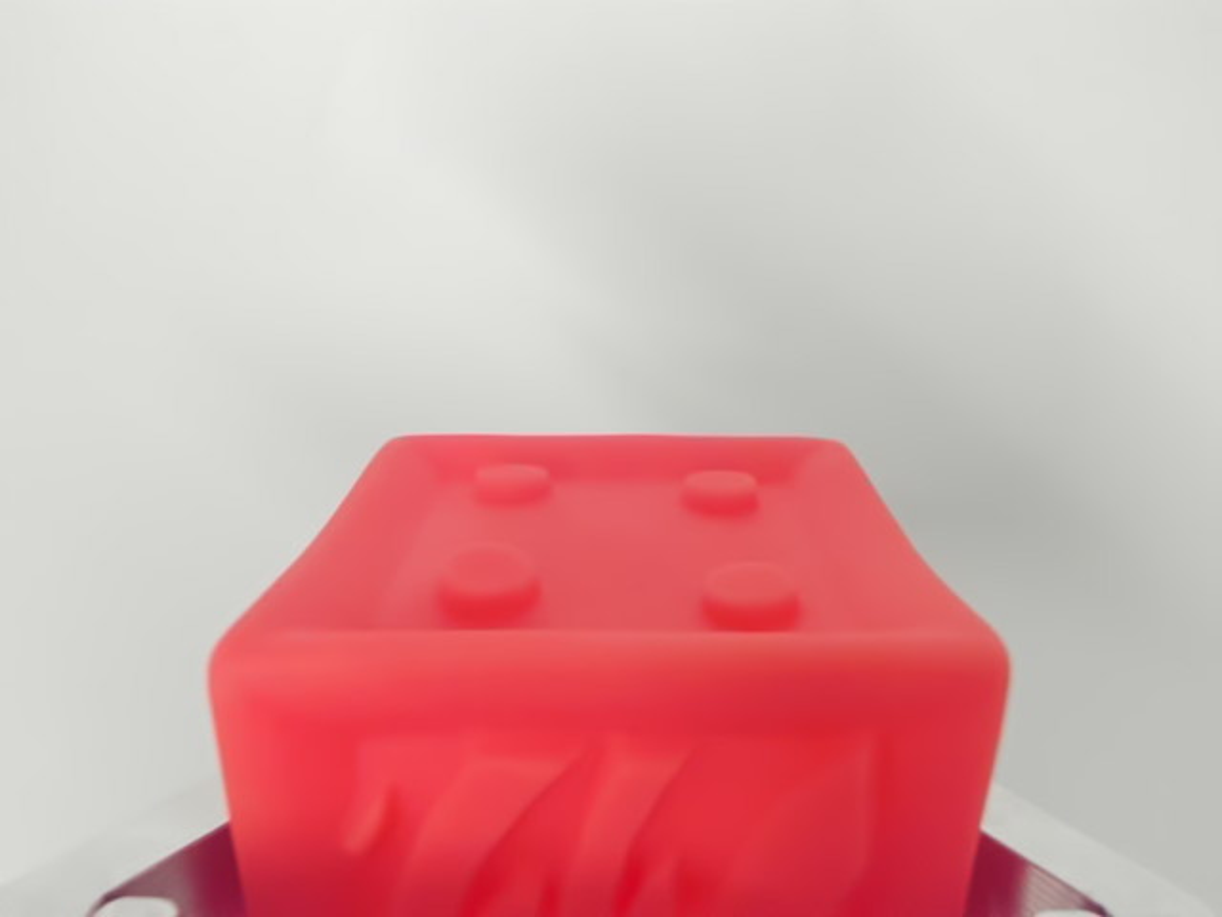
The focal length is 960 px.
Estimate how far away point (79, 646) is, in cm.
27.3
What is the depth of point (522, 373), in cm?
25.1
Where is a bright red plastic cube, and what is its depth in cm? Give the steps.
Position in the image: (566, 677)
Endpoints: (212, 677), (1005, 677)
Apparent span = 1005 - 212 = 793 px
Real span ≈ 5.6 cm
Distance from the camera = focal length · real span / apparent span = 960 · 5.6 / 793 = 6.8 cm
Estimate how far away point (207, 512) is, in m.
0.262
